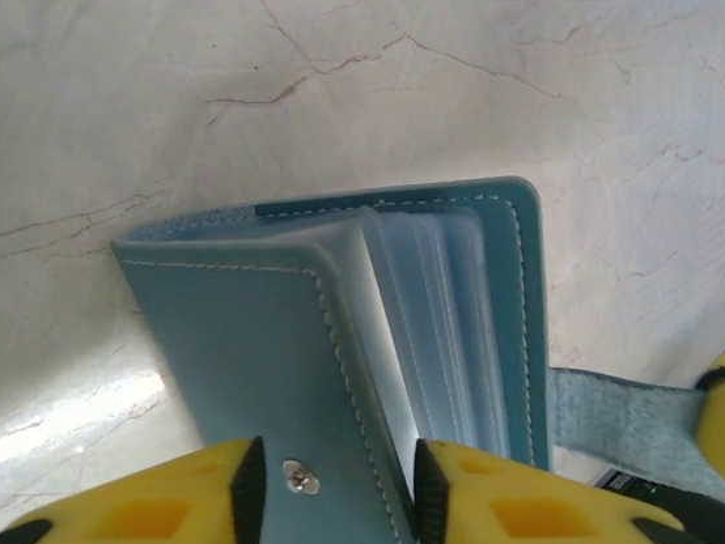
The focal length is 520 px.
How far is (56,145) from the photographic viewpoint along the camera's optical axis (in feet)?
0.331

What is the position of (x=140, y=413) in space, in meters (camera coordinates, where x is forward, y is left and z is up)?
(0.122, 0.054, -0.035)

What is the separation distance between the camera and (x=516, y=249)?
0.102 m

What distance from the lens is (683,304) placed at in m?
0.348

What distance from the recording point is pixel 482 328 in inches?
4.25

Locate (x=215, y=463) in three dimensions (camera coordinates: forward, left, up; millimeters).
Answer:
(77, 22, -29)

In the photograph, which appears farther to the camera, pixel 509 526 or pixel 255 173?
pixel 255 173

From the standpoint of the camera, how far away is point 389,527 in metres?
0.088

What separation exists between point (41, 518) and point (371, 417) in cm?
4.6

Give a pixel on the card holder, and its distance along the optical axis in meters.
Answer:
(266, 336), 0.087 meters

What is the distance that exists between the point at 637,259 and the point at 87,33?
11.18 inches

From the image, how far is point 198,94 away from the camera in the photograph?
118 mm

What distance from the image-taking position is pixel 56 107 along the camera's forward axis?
0.327 ft

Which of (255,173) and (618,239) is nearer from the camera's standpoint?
(255,173)

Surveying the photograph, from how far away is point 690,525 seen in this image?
295 mm

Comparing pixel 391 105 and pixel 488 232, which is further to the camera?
pixel 391 105

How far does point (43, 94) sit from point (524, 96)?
0.163 m

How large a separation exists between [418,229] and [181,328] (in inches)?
2.11
